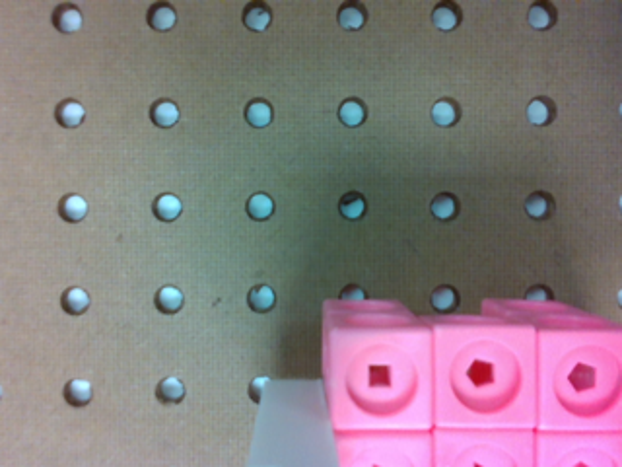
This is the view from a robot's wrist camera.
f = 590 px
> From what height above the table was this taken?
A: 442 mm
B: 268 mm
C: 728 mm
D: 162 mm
D: 162 mm
